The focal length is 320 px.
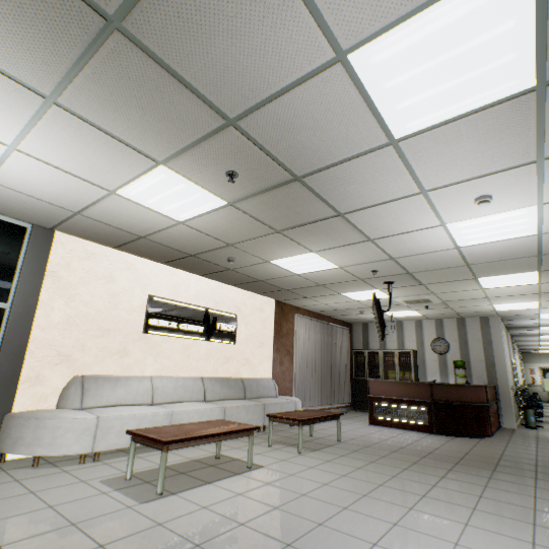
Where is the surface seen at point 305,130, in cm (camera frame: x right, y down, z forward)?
(26, -122, 278)

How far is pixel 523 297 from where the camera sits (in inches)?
316

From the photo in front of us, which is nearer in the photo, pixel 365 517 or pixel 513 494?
pixel 365 517

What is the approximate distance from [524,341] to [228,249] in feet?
58.7

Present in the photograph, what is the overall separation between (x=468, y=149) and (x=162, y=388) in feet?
19.1

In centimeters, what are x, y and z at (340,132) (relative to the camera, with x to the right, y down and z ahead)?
(56, -121, 279)

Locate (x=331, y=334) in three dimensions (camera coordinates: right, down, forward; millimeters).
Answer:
(2032, 2154, 11696)

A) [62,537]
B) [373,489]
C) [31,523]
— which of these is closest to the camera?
[62,537]

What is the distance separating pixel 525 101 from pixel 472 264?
4.01 m

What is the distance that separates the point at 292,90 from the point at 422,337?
439 inches

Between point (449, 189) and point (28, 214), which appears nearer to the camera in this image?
point (449, 189)

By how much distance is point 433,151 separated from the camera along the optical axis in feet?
9.79

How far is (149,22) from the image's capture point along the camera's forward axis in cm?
195

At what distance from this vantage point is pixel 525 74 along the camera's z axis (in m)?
2.21

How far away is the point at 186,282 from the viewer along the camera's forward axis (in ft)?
23.1

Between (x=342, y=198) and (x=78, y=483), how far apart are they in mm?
4404

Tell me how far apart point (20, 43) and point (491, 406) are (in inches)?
442

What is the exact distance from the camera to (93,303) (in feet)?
17.8

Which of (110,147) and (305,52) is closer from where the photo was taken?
(305,52)

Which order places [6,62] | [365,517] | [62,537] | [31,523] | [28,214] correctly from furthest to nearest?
[28,214], [365,517], [31,523], [62,537], [6,62]

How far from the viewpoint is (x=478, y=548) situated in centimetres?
265

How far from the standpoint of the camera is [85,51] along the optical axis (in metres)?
2.15

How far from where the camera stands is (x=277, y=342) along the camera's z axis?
9.27 m
